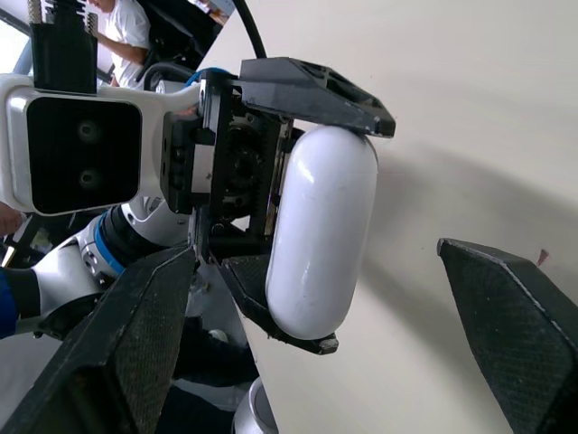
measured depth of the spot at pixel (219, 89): 12.6 cm
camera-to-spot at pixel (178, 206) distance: 13.4 cm
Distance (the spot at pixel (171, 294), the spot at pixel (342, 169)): 4.8 cm
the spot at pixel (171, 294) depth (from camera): 8.1 cm
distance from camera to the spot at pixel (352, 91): 9.3 cm
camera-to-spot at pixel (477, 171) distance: 17.9 cm
